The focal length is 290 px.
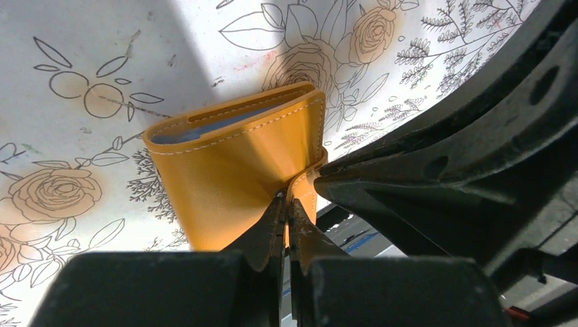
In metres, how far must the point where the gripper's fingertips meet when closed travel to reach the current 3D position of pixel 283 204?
0.02

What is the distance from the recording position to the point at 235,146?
4.46 inches

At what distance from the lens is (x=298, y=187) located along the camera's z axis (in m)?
0.15

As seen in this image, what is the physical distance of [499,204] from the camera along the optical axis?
0.08m

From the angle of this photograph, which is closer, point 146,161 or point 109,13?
point 109,13

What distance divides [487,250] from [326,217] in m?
0.15

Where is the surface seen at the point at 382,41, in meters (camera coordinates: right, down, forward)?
(0.044, -0.061, 0.141)

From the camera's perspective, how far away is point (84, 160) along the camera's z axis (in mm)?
106

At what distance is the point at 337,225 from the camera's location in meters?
0.24

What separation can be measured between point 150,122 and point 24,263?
0.08 meters

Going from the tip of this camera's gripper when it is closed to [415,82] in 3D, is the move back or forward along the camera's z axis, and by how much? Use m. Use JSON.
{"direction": "forward", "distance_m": 0.026}

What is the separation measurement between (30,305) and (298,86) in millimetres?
160

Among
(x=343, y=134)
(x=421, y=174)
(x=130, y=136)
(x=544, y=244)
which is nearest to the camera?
(x=544, y=244)

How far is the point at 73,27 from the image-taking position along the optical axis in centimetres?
8.1

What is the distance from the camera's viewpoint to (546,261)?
7.0 centimetres

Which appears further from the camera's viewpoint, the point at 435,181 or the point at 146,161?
the point at 146,161

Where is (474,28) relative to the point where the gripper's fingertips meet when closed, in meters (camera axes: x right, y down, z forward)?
(0.111, -0.101, 0.022)

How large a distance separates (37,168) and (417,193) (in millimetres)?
132

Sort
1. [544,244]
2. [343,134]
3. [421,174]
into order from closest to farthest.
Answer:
[544,244], [421,174], [343,134]

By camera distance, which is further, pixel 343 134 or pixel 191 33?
pixel 343 134

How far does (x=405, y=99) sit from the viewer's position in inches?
7.14

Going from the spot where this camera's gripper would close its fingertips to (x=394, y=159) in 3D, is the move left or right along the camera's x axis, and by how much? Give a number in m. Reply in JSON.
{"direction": "right", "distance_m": 0.040}

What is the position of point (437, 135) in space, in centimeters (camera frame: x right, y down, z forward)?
(5.1, -1.1, 10.0)

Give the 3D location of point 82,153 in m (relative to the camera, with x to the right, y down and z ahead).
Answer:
(-0.075, -0.005, 0.104)

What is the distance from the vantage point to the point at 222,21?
0.326 feet

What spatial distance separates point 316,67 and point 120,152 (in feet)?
0.29

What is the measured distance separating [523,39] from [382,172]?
0.176 ft
